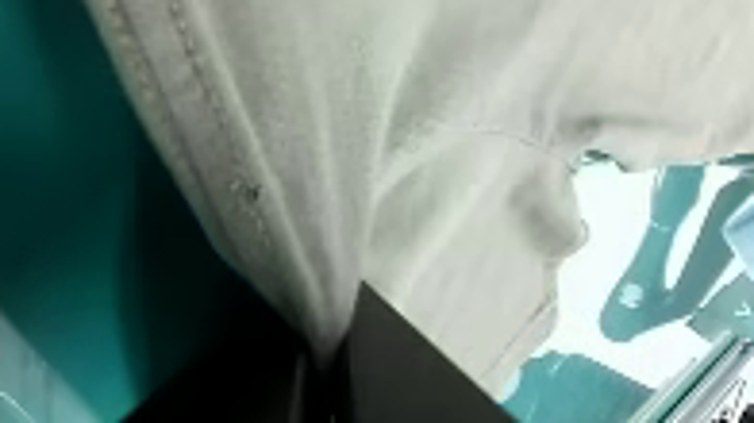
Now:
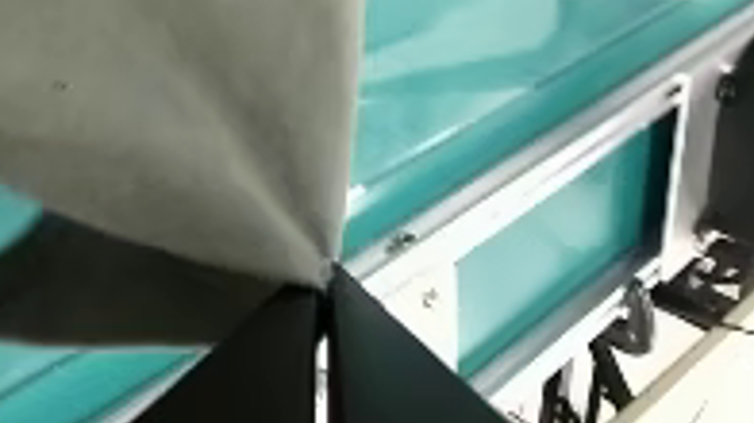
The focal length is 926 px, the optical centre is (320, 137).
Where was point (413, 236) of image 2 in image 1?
out of view
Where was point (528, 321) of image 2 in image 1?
out of view
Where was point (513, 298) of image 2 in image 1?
out of view
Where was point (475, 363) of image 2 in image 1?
out of view
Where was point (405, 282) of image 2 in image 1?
out of view
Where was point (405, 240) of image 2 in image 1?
out of view
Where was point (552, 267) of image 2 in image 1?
out of view
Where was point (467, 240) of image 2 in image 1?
out of view
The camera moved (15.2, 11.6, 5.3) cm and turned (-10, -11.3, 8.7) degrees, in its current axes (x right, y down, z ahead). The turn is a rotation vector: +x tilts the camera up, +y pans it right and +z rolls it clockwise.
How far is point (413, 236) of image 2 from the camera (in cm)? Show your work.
Match in image 1: out of view, so can't triangulate
Depth by eye ~ 41.1 cm
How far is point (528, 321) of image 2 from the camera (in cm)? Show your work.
Match in image 1: out of view, so can't triangulate
Depth by eye ~ 52.2 cm
